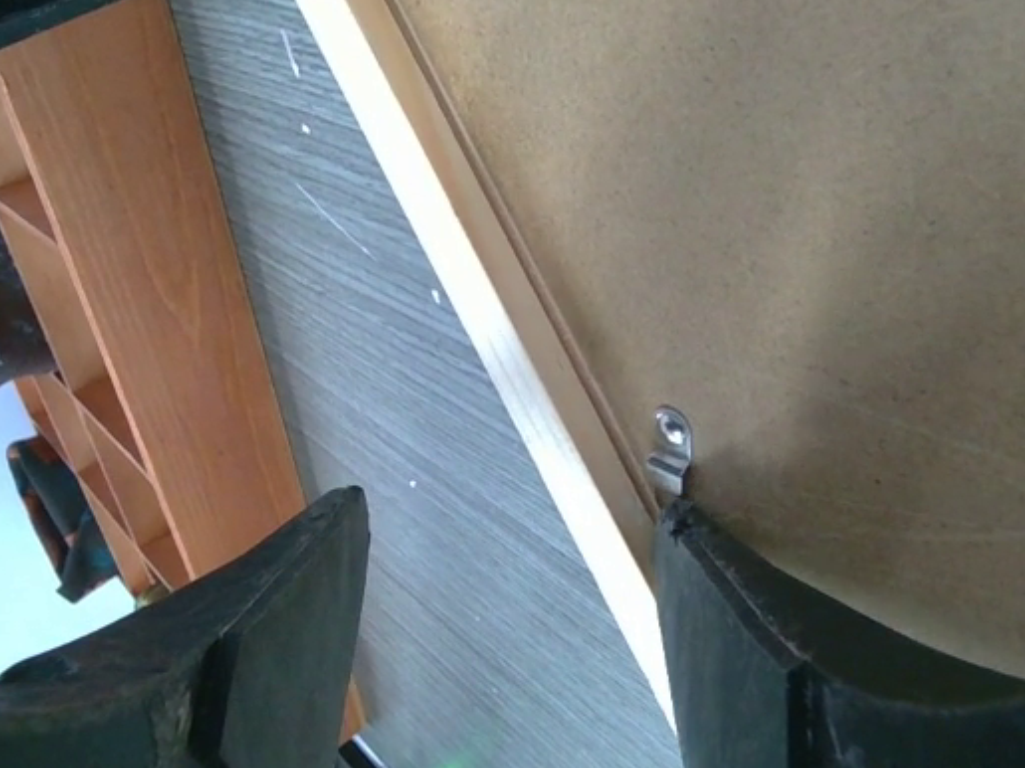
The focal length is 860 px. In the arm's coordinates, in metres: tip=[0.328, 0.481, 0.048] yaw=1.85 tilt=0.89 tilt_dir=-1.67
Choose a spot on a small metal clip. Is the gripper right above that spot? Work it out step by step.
Small metal clip: at (673, 432)
Going straight down, the gripper lands at: (561, 482)
Error right in the image ≈ 0.017 m
Error up in the image ≈ 0.016 m
Image right, in the arm's axes = (cos(yaw), sin(yaw)) = (cos(1.85), sin(1.85)) = (-0.276, 0.961)
Image up, in the arm's axes = (-sin(yaw), cos(yaw)) = (-0.961, -0.276)
Move = error right × image right + error up × image up = 0.017 × (-0.276, 0.961) + 0.016 × (-0.961, -0.276) = (-0.020, 0.012) m
New position = tip + move = (0.328, 0.481) + (-0.020, 0.012) = (0.308, 0.493) m
Length of the move = √((-0.020)² + 0.012²) = 0.023 m
Lined up (within 0.02 m)? 0.023 ≥ 0.02, so no
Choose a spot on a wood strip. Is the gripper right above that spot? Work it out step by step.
Wood strip: at (468, 237)
Going straight down, the gripper lands at: (561, 482)
Error right in the image ≈ -0.023 m
Error up in the image ≈ 0.041 m
Image right, in the arm's axes = (cos(yaw), sin(yaw)) = (cos(1.85), sin(1.85)) = (-0.276, 0.961)
Image up, in the arm's axes = (-sin(yaw), cos(yaw)) = (-0.961, -0.276)
Move = error right × image right + error up × image up = -0.023 × (-0.276, 0.961) + 0.041 × (-0.961, -0.276) = (-0.033, -0.033) m
New position = tip + move = (0.328, 0.481) + (-0.033, -0.033) = (0.295, 0.448) m
Length of the move = √((-0.033)² + (-0.033)²) = 0.047 m
Lined up (within 0.02 m)? 0.047 ≥ 0.02, so no
